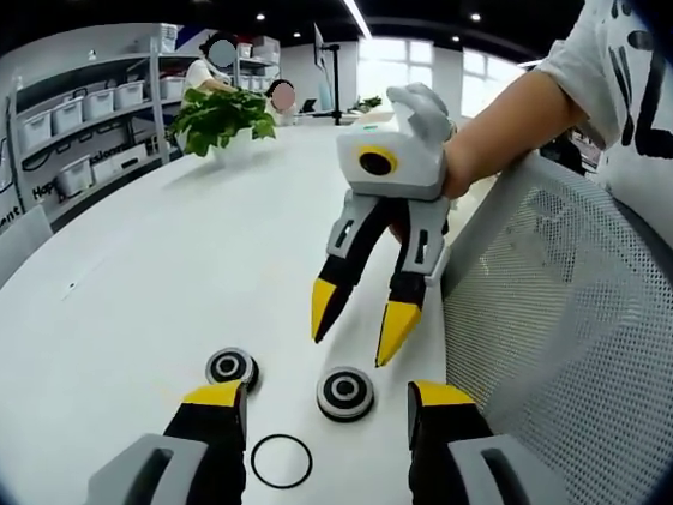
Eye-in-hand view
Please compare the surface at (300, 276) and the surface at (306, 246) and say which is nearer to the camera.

The surface at (300, 276).

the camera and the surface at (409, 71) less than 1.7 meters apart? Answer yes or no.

No.

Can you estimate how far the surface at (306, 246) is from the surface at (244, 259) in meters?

0.088 meters.

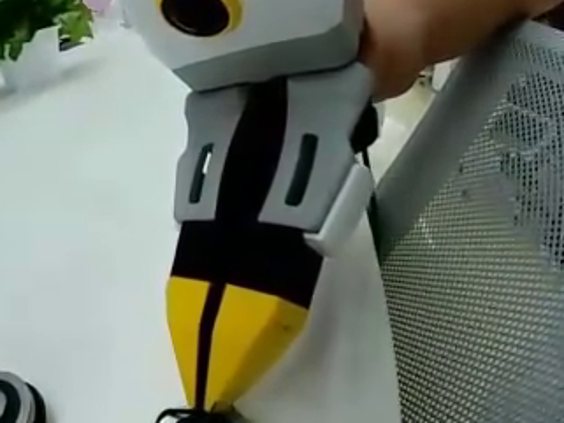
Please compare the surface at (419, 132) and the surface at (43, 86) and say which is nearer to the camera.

The surface at (419, 132).

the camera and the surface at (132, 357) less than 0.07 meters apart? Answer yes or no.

No.

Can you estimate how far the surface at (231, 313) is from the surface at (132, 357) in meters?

0.074 meters.

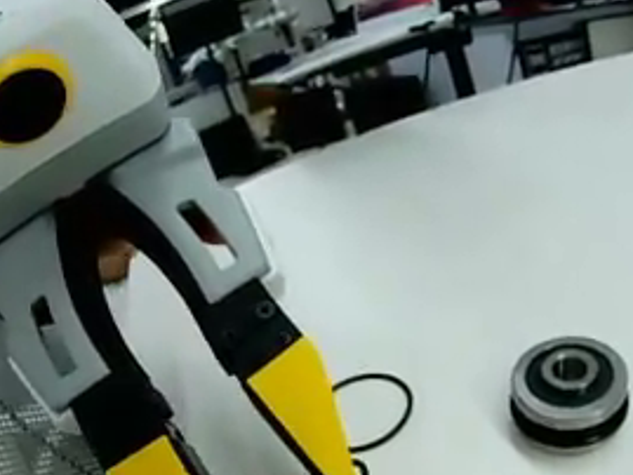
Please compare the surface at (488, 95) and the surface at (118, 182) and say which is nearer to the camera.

The surface at (118, 182).

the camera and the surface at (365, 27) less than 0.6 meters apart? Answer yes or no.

No.

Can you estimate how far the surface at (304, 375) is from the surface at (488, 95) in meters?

0.589 meters.

